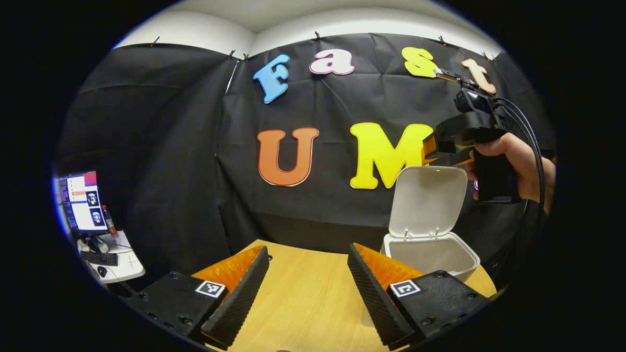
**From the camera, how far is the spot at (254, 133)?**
72.2 centimetres.

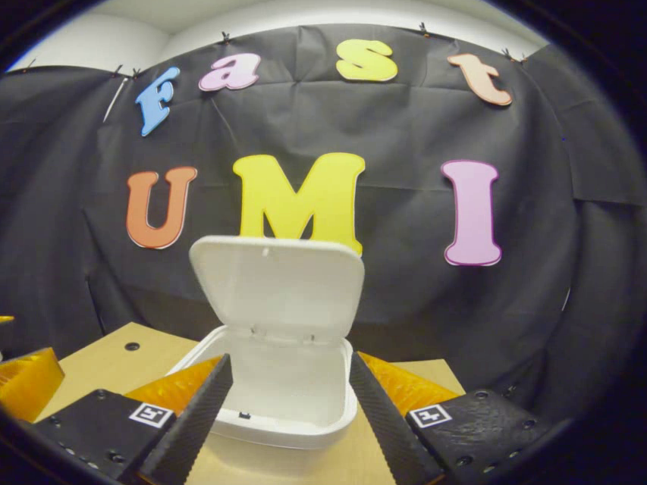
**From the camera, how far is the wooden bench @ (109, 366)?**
38.5 centimetres.

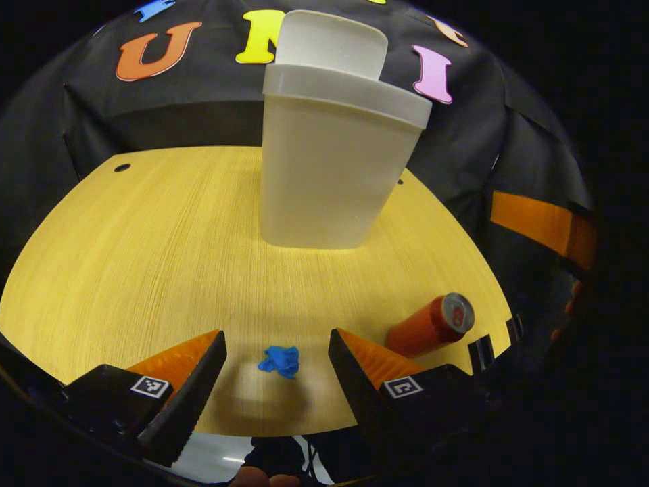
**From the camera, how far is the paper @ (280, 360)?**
18.7 centimetres.

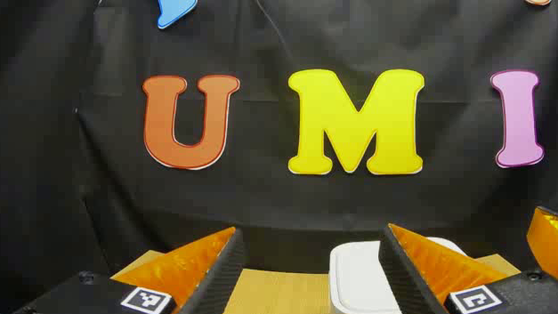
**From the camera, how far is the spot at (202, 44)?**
67.4 centimetres.

